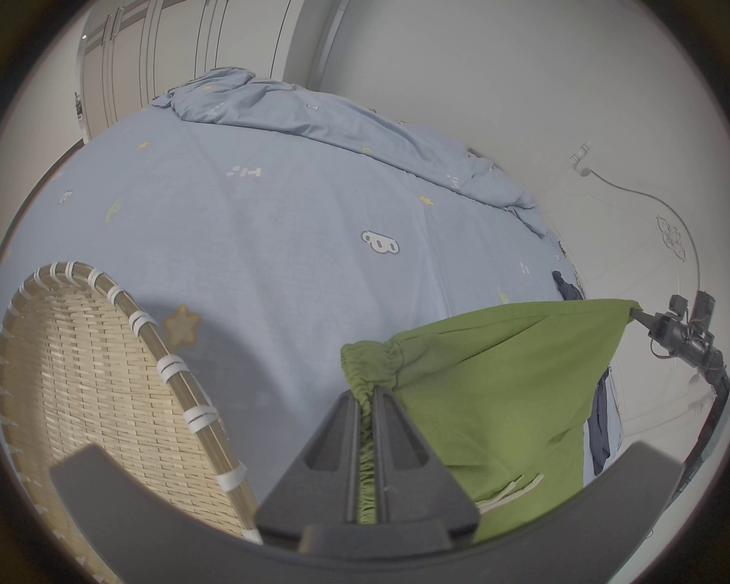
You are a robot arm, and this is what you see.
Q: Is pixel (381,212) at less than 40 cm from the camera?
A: Yes
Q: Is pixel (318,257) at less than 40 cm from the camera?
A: Yes
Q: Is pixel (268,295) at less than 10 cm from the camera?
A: No
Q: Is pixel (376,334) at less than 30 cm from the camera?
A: Yes
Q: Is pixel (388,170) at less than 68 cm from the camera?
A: Yes
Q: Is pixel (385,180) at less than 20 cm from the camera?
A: No
